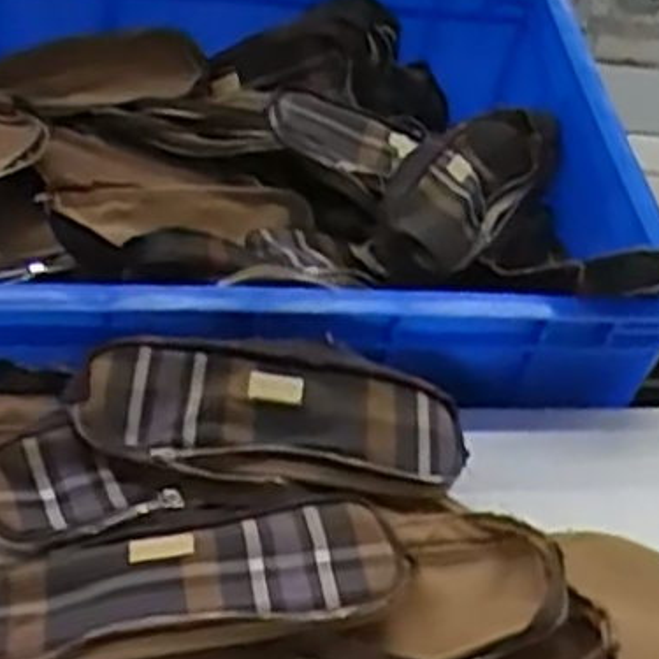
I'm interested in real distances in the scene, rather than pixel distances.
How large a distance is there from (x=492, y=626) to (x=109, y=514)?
168 millimetres

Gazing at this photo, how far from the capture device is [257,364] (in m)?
0.552

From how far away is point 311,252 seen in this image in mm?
722

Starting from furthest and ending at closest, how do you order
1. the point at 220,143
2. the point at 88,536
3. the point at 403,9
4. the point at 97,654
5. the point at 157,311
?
1. the point at 403,9
2. the point at 220,143
3. the point at 157,311
4. the point at 88,536
5. the point at 97,654

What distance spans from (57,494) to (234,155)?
30.8 cm

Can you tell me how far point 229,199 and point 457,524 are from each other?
317 mm

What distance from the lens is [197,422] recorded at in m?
0.528

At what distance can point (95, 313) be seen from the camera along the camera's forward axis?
591 millimetres

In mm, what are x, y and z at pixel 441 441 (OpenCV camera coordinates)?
(54, 53, 545)

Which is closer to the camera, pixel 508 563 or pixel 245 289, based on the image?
pixel 508 563

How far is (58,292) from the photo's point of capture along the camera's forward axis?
0.598 metres

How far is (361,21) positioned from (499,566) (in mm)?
486

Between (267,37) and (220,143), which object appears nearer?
(220,143)

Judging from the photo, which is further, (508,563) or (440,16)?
(440,16)

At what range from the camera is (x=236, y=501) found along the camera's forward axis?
1.641ft

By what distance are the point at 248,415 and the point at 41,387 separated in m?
0.114

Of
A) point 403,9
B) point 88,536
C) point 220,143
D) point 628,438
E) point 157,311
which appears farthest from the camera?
point 403,9

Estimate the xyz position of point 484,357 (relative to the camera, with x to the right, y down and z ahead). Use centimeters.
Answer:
(9.0, 1.6, 66.6)

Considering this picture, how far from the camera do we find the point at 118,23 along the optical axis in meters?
0.861

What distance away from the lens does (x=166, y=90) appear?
85.0cm

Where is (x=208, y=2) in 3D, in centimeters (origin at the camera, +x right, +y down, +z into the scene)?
(-8.9, -24.0, 83.7)

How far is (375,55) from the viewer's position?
2.754ft
